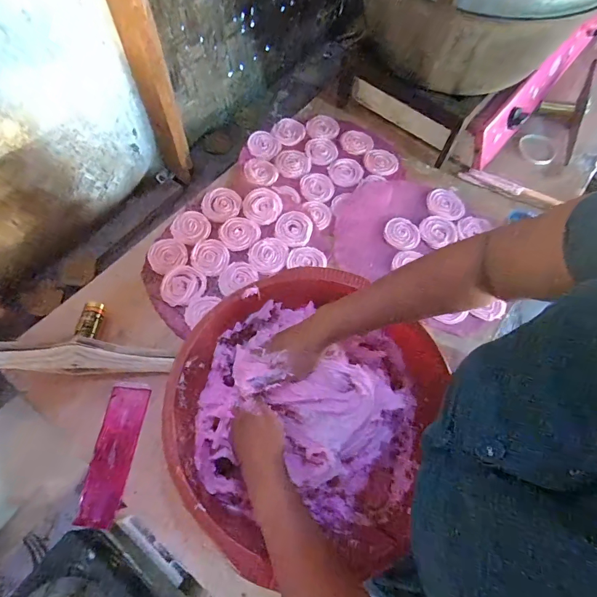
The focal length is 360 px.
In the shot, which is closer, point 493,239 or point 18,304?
point 493,239

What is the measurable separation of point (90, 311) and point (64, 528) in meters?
0.694

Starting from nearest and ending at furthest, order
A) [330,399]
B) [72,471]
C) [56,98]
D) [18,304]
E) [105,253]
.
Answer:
1. [330,399]
2. [56,98]
3. [18,304]
4. [105,253]
5. [72,471]

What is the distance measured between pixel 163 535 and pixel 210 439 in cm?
15.4

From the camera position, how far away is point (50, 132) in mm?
592

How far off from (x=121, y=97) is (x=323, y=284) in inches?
20.33

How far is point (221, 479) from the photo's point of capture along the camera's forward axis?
476 mm

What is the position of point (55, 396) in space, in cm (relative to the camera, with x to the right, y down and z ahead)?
(-38.6, 15.5, 56.7)

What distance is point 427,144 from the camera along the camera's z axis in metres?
0.841

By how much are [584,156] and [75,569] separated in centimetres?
151.0

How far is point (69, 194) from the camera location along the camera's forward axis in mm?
688

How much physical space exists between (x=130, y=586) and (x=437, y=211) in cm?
108.3

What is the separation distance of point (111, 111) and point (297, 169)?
0.376m

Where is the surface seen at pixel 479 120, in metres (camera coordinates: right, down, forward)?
(0.379, -0.371, 0.747)

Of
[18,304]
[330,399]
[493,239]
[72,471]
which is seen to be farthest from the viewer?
[72,471]

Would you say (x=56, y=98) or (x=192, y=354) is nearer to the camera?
(x=192, y=354)

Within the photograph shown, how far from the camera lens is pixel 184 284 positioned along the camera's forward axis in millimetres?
669

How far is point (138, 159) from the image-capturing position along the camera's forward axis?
777mm

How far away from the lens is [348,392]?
47.4 centimetres

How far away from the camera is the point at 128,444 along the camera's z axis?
0.551 metres

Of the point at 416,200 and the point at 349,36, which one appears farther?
the point at 349,36

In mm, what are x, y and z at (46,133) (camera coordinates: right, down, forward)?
(-414, -271, 587)

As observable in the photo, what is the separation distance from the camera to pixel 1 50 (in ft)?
1.600
